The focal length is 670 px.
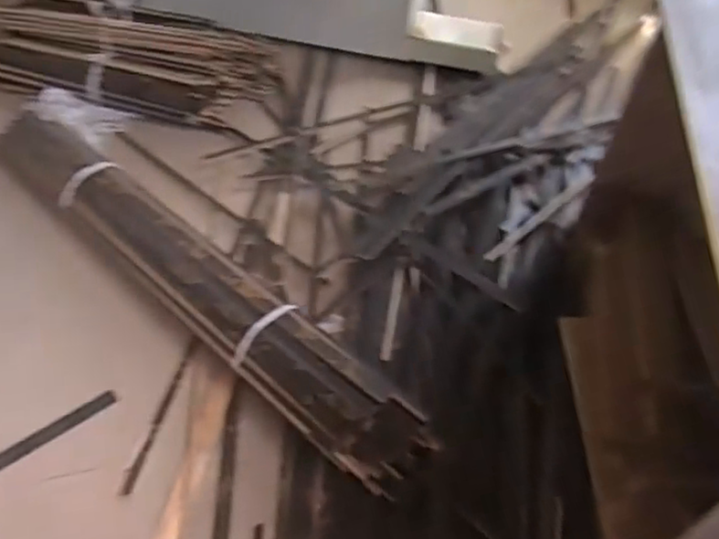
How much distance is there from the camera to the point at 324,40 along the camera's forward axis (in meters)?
2.425

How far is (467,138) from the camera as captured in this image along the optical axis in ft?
6.727

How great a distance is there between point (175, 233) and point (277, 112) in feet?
2.541

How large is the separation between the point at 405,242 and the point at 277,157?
0.672 metres

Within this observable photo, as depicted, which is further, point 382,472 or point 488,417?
point 488,417

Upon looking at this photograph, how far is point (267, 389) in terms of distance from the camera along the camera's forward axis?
1.523 meters

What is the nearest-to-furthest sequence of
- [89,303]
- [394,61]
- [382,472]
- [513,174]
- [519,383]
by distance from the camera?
[382,472], [519,383], [89,303], [513,174], [394,61]

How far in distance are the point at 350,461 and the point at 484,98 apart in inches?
51.98

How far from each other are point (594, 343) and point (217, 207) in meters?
1.100

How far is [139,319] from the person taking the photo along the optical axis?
173.4 centimetres

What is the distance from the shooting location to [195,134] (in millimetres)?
2126

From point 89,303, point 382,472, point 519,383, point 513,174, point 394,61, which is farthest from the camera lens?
point 394,61

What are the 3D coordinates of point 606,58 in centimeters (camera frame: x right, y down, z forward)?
(94.3, -80.5, 255.3)

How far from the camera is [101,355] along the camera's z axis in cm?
166.4

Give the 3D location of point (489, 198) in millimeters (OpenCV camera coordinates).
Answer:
(376, -205, 1933)

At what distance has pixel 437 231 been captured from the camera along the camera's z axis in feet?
6.362

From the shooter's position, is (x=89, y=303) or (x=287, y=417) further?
(x=89, y=303)

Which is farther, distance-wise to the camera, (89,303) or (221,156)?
(221,156)

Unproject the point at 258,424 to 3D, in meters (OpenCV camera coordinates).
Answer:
(-0.240, 0.366, 1.575)

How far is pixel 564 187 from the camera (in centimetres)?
206.6

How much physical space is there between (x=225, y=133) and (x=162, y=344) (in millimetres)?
752

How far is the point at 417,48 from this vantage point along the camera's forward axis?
2.382 metres

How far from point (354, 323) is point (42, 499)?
2.750 feet
